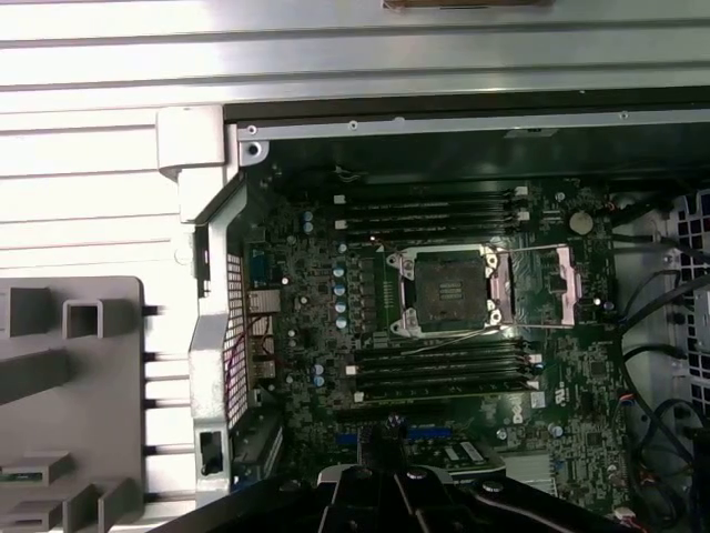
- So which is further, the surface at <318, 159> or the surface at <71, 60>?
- the surface at <71, 60>
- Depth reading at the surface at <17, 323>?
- 336 millimetres
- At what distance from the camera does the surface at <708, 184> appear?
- 362 millimetres
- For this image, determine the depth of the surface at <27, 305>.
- 345 millimetres
